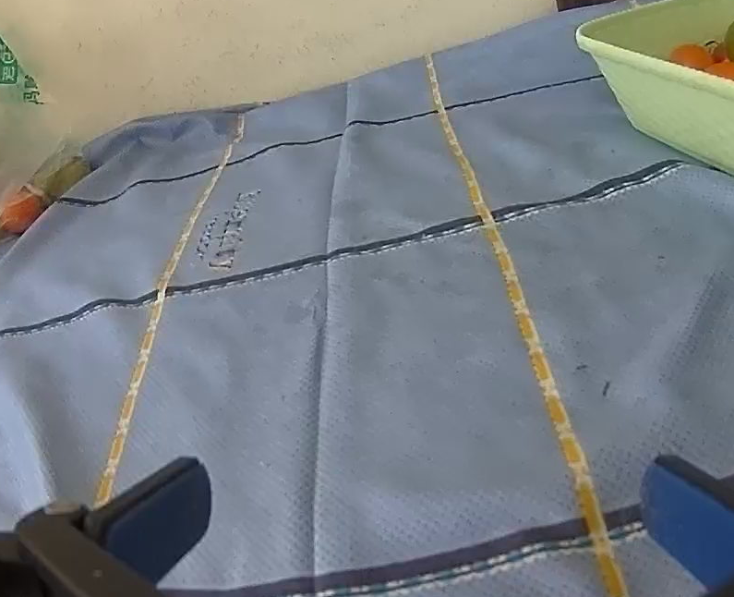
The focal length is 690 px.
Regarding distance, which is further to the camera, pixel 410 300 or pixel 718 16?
pixel 718 16

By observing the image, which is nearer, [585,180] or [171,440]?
[171,440]

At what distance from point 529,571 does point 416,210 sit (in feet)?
0.645

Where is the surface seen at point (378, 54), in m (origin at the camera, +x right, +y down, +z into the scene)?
(0.006, -0.192, 0.520)

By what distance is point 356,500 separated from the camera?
194 millimetres

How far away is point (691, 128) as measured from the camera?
27.5cm

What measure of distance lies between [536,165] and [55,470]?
0.829ft

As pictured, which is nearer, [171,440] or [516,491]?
[516,491]

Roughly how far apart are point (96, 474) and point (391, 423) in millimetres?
112

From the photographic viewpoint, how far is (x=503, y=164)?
1.105 ft

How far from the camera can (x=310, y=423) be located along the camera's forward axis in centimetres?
22.7

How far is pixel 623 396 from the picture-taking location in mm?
195

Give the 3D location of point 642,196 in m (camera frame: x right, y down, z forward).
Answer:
(0.118, -0.044, 0.277)

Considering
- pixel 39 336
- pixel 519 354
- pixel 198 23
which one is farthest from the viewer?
pixel 198 23

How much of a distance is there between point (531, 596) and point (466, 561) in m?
0.020

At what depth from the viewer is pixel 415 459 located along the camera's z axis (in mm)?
201

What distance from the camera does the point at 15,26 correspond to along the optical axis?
1.603 ft

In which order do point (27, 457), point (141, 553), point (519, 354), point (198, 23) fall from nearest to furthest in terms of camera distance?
point (141, 553)
point (519, 354)
point (27, 457)
point (198, 23)

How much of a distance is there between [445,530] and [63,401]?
182 mm

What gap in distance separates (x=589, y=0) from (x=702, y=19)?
14.3 cm

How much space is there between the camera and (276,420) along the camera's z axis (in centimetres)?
23.3

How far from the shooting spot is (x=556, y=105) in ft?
1.256

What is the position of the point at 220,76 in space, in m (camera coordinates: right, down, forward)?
(-0.121, -0.178, 0.528)
